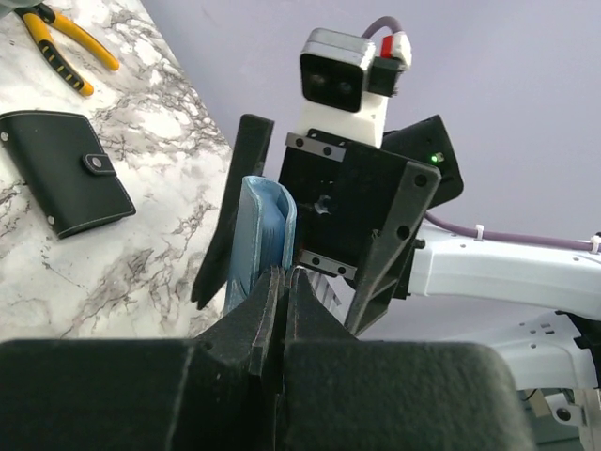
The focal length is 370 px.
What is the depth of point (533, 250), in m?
0.323
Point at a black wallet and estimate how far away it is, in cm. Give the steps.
Pixel: (59, 157)
Endpoints: (33, 111), (97, 225)
Apparent span = √((97 - 33)² + (225 - 111)²) = 131 px
Real span ≈ 10.5 cm
Distance = focal length × real span / apparent span = 370 × 10.5 / 131 = 29.7 cm
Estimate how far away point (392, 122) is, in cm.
60.2
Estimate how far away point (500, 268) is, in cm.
31.8
